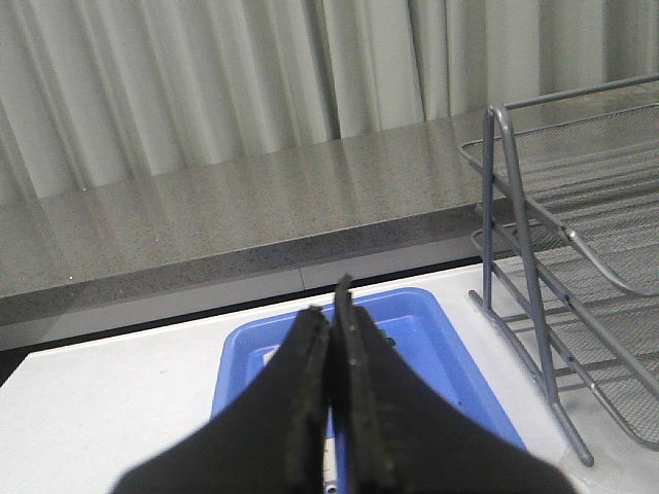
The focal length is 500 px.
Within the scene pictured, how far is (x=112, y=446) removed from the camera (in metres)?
0.527

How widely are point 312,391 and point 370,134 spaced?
1154 mm

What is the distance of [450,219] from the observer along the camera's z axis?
702 millimetres

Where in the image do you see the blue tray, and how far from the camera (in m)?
(432, 329), 0.574 m

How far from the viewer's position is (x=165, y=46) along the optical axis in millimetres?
1134

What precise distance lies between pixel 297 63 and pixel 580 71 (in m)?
0.628

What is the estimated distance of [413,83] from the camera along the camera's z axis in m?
1.142

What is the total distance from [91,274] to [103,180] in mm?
580

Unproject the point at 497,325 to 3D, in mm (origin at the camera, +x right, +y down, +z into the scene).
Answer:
(185, 112, 560)

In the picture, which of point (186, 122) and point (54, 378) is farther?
point (186, 122)

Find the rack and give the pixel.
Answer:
(556, 310)

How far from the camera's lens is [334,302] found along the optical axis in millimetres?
123

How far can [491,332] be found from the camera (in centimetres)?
57.9

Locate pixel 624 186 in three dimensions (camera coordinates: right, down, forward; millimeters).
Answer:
(312, -40, 540)

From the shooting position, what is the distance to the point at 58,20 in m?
1.099

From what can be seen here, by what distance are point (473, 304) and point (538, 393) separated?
0.167 metres

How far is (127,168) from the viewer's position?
4.127 ft

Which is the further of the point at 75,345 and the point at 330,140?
the point at 330,140

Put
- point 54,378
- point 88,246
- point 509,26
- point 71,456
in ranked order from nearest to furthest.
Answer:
point 71,456
point 54,378
point 88,246
point 509,26
